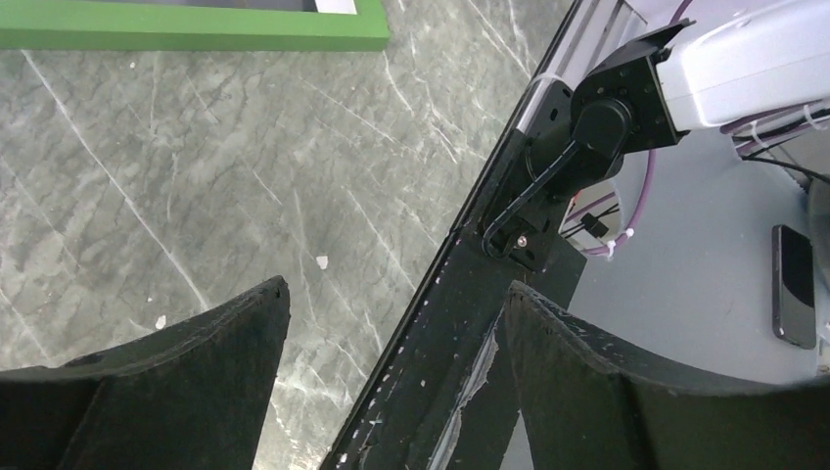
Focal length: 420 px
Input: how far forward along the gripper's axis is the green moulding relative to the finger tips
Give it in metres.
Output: 0.180 meters
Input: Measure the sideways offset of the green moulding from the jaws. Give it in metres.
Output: left by 0.209 meters
